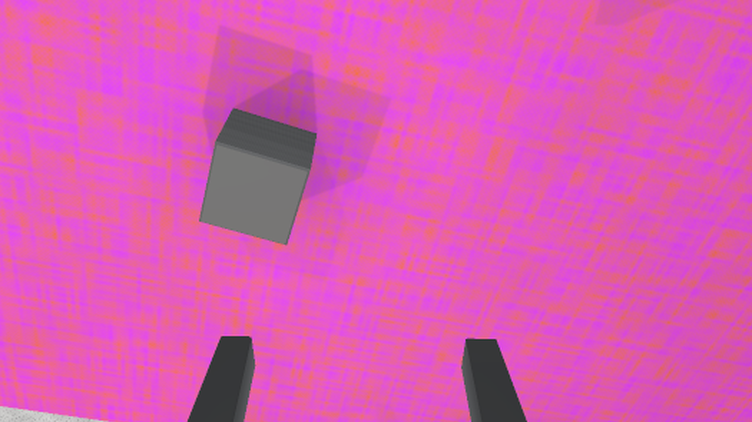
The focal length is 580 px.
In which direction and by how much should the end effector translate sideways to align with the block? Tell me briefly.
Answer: Maybe 0.033 m left.
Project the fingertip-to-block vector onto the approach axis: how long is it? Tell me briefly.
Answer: 0.073 m.
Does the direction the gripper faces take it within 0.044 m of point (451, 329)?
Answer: nope
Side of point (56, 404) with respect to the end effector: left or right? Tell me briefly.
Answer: That's left.
